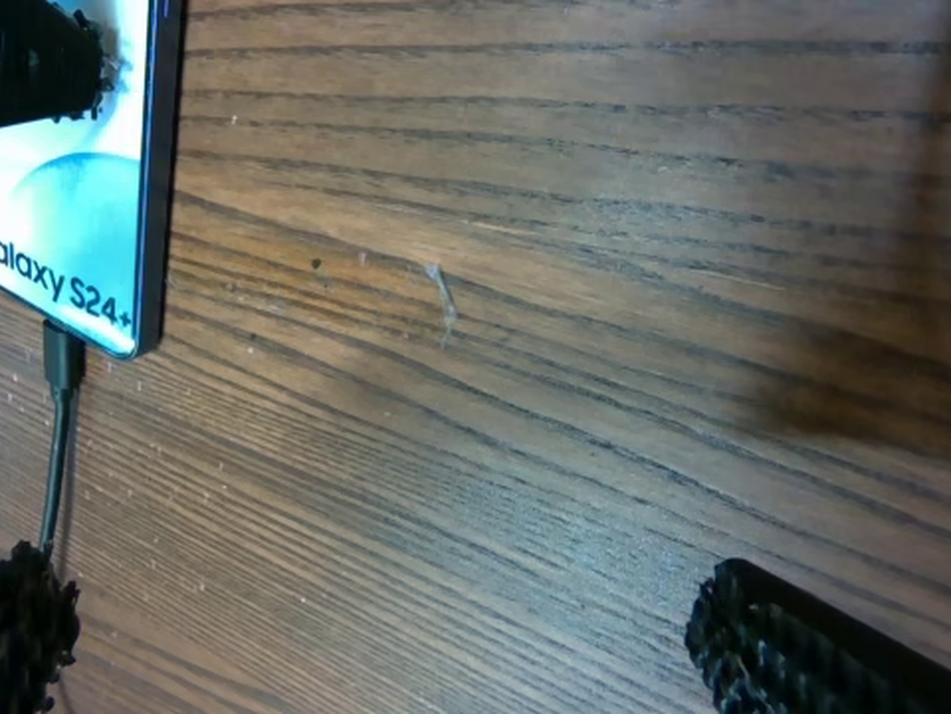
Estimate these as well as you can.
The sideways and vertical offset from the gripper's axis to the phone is 0.09 m to the left and 0.04 m up.
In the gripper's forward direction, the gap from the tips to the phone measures 0.10 m.
